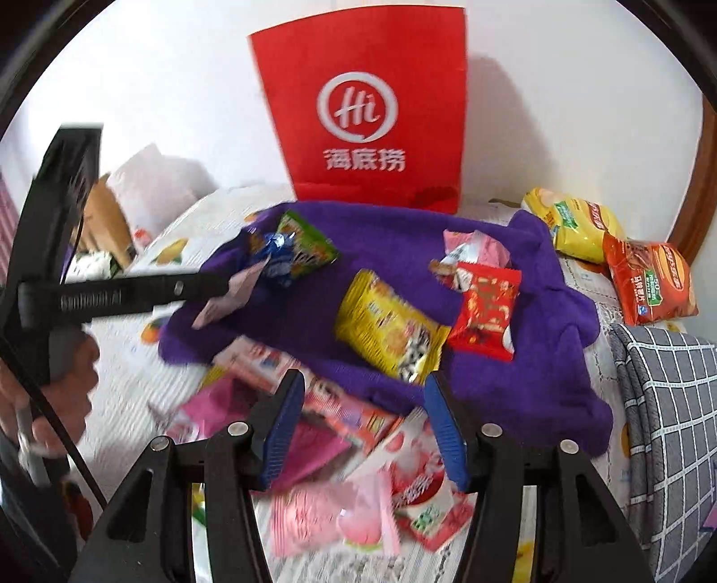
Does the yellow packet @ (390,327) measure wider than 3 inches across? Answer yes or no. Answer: No
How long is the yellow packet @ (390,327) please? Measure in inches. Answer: 3.1 inches
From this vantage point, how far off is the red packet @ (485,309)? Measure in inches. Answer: 7.6 inches
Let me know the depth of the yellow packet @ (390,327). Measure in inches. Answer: 6.7 inches
